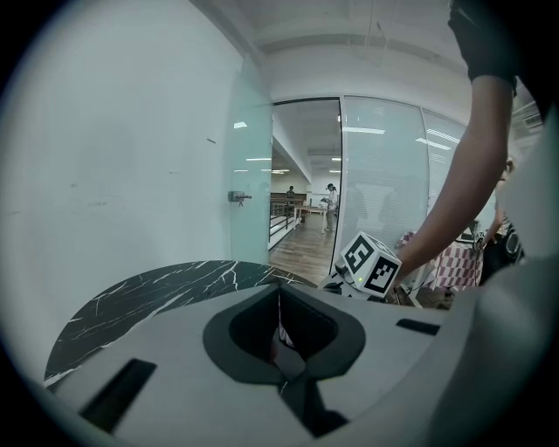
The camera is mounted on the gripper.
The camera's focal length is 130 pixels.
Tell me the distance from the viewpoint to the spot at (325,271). 85.2 in
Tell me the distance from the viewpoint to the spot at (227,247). 43.1 in
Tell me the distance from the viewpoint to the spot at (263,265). 22.2 in
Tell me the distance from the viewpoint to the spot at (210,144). 31.2 in
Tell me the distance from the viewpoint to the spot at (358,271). 7.0 in
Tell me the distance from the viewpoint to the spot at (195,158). 27.8 in
